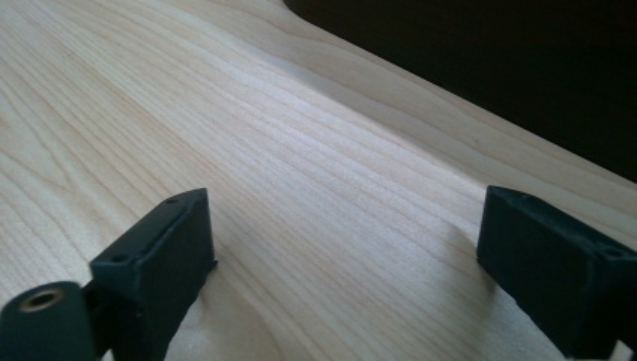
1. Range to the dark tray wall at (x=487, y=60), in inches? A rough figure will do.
4 in.
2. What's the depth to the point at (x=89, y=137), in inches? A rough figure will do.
5 in.
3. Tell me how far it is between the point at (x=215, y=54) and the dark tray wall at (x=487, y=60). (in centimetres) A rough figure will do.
11 cm.
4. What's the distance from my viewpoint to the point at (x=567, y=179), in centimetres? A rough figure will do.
11 cm.
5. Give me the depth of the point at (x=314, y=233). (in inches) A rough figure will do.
4 in.
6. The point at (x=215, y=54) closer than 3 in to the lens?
No.
